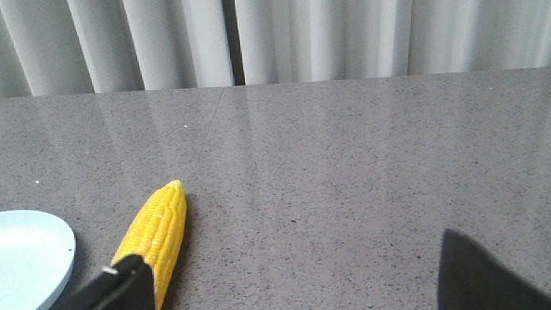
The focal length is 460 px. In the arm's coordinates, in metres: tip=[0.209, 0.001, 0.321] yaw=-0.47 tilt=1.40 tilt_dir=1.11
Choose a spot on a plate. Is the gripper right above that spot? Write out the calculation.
Plate: pixel (34, 238)
Spot straight below the gripper: below the picture
Offset right in the picture ≈ -0.280 m
Offset up in the picture ≈ 0.274 m
Picture right, in the arm's axes = (cos(yaw), sin(yaw)) = (cos(-0.47), sin(-0.47)) = (0.892, -0.453)
Picture up, in the arm's axes = (-sin(yaw), cos(yaw)) = (0.453, 0.892)
Move = offset right × picture right + offset up × picture up = -0.280 × (0.892, -0.453) + 0.274 × (0.453, 0.892) = (-0.126, 0.371) m
Target = tip + move = (0.209, 0.001) + (-0.126, 0.371) = (0.083, 0.372) m
Length of the move = √((-0.126)² + 0.371²) = 0.392 m
Lined up (within 0.02 m)? 0.392 ≥ 0.02, so no
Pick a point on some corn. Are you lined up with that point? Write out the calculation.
Corn: pixel (154, 236)
Spot straight below the gripper: below the picture
Offset right in the picture ≈ -0.136 m
Offset up in the picture ≈ 0.220 m
Picture right, in the arm's axes = (cos(yaw), sin(yaw)) = (cos(-0.47), sin(-0.47)) = (0.892, -0.453)
Picture up, in the arm's axes = (-sin(yaw), cos(yaw)) = (0.453, 0.892)
Move = offset right × picture right + offset up × picture up = -0.136 × (0.892, -0.453) + 0.220 × (0.453, 0.892) = (-0.022, 0.258) m
Target = tip + move = (0.209, 0.001) + (-0.022, 0.258) = (0.187, 0.259) m
Length of the move = √((-0.022)² + 0.258²) = 0.259 m
Lined up (within 0.02 m)? 0.259 ≥ 0.02, so no
